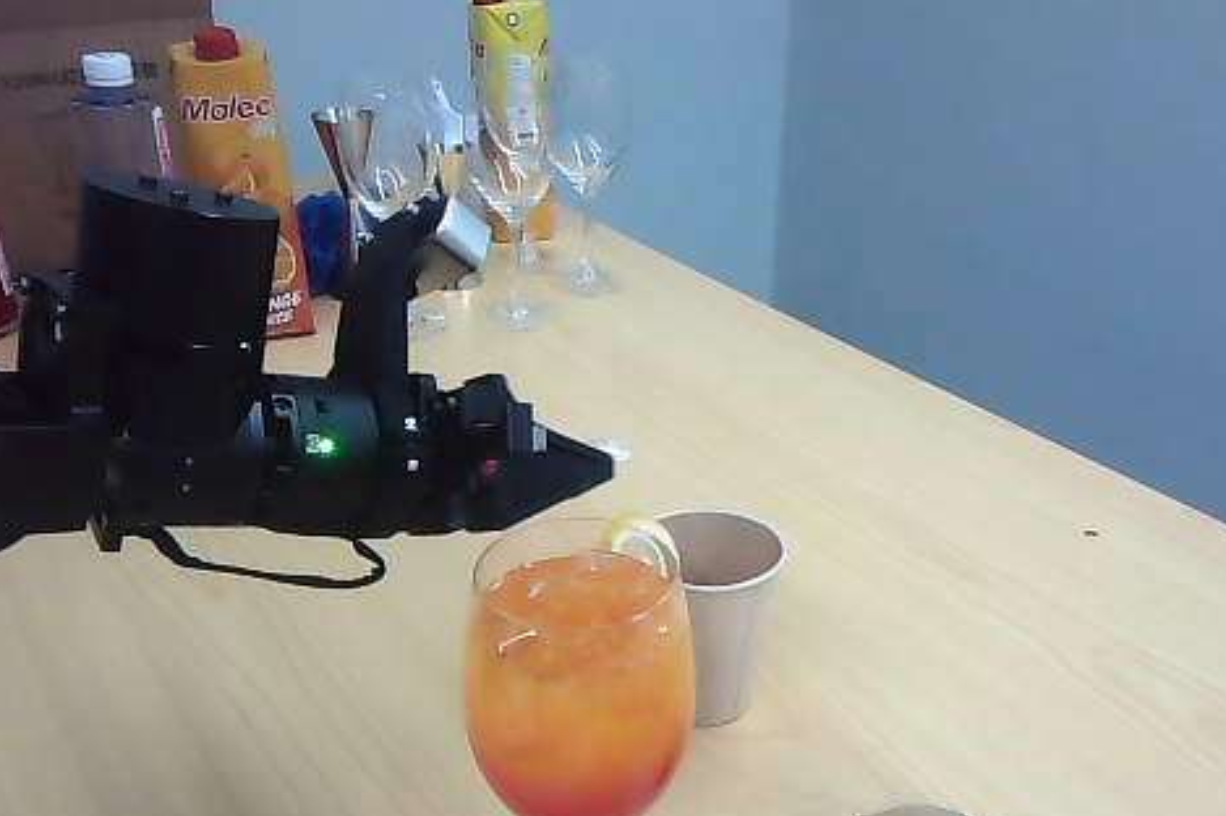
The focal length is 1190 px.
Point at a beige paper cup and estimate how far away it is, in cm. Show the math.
Location: (733, 553)
Edges: (718, 509), (750, 687)
Apparent size = sqrt((750 - 718)^2 + (687 - 509)^2) = 181 px
Real size ≈ 9.2 cm
Depth = focal length * real size / apparent size = 1190 * 9.2 / 181 = 60.5 cm
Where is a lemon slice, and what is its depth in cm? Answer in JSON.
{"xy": [620, 540], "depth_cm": 39.8}
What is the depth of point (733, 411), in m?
0.92
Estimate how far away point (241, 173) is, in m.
0.93
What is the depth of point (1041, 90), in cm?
182.4
